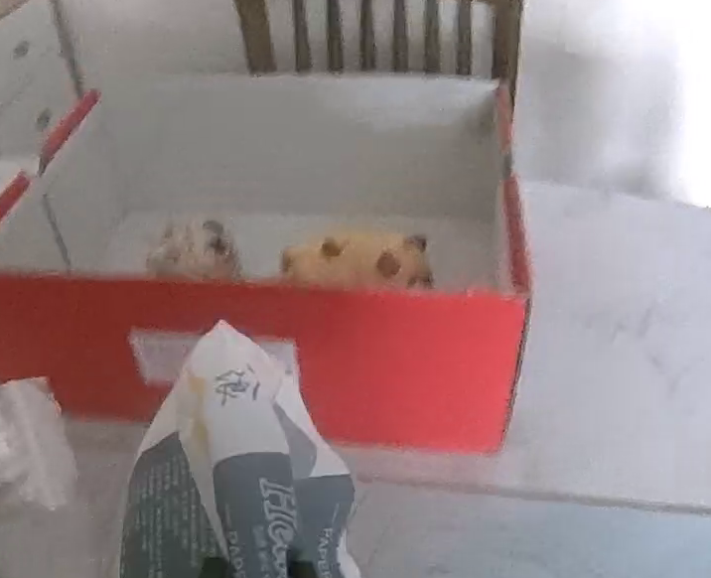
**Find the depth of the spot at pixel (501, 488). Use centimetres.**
34.6 centimetres.

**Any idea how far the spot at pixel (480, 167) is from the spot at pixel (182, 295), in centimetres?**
24.8 centimetres.

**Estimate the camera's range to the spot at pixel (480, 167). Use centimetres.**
48.3 centimetres.

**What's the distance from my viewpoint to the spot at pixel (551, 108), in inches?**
48.3 inches.

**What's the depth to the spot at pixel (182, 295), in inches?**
12.2 inches.

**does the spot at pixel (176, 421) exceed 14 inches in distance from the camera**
No.

